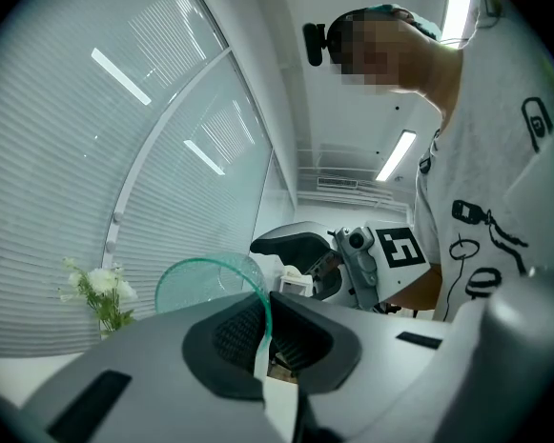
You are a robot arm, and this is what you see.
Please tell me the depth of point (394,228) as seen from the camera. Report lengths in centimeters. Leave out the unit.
16.0
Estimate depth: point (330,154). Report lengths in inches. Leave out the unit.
117.0
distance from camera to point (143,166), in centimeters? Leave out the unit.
37.7
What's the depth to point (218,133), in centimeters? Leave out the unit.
74.0
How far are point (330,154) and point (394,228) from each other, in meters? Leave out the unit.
3.353
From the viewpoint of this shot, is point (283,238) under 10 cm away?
no
